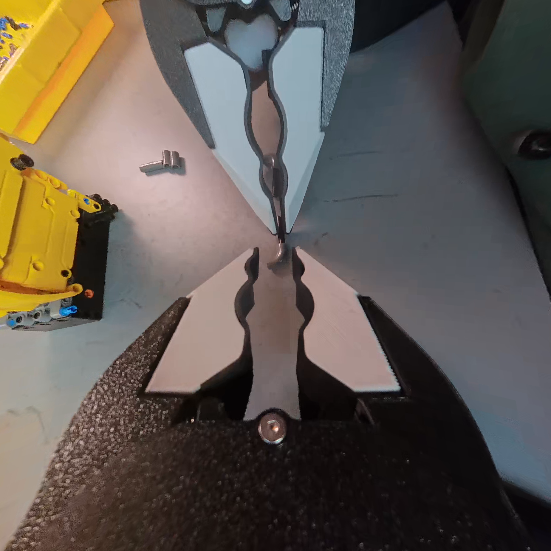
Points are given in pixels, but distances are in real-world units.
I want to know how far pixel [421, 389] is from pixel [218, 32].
160 mm.
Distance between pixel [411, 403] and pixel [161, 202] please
228 mm.
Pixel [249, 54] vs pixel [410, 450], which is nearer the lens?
Pixel [410, 450].
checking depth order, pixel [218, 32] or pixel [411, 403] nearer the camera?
Pixel [411, 403].
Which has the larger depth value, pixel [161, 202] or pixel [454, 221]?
Pixel [161, 202].
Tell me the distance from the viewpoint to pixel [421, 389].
63 mm.
